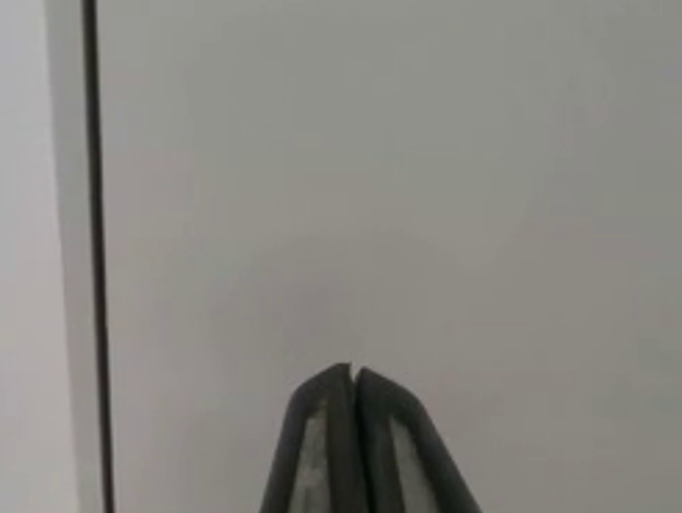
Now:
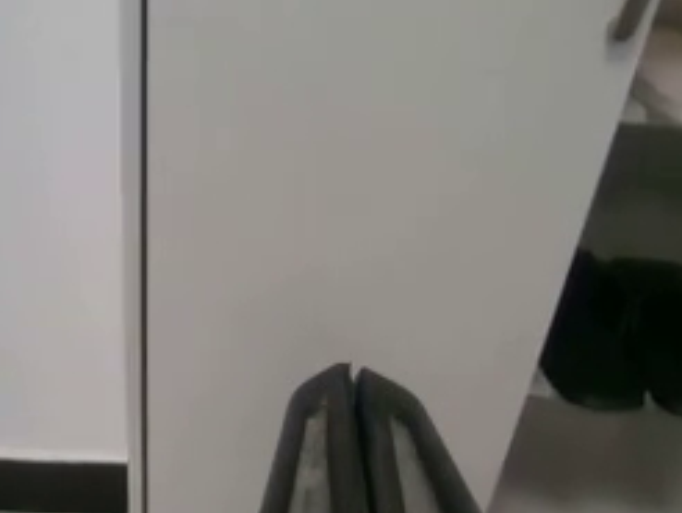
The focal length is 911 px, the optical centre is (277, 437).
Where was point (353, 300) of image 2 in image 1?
[451, 358]
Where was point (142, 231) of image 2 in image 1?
[61, 236]
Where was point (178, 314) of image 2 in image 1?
[137, 386]
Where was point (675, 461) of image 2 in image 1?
out of view
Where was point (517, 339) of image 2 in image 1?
out of view
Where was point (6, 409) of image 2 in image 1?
out of view
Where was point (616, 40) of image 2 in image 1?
out of view
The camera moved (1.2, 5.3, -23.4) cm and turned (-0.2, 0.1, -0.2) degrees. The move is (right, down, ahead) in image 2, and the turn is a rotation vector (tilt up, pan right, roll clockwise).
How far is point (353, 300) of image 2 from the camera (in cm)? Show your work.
Match in image 1: (451, 358)
Lens distortion: small
Corrected for the turn = (451, 358) rotated by (0.2, -0.1, 0.2) degrees = (450, 355)
Disparity in x = 450 - 353 = 97 px
Pixels from centre = 450 - 277 = 173 px
Depth = (focal length * move right - pixels from centre * move ahead) / disparity = (911 * 1.2 - 173 * (-23.4)) / 97 = (1093.2 - (-4048.2)) / 97 = 5141.4 / 97 = 53.0 cm
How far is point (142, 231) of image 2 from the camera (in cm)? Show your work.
Match in image 1: (61, 236)
Lens distortion: small
Corrected for the turn = (61, 236) rotated by (0.2, -0.1, 0.2) degrees = (60, 232)
Disparity in x = 60 - 142 = -82 px
Pixels from centre = 60 - 277 = -217 px
Depth = (focal length * move right - pixels from centre * move ahead) / disparity = (911 * 1.2 - (-217) * (-23.4)) / (-82) = (1093.2 - 5077.8) / (-82) = -3984.6 / (-82) = 48.6 cm
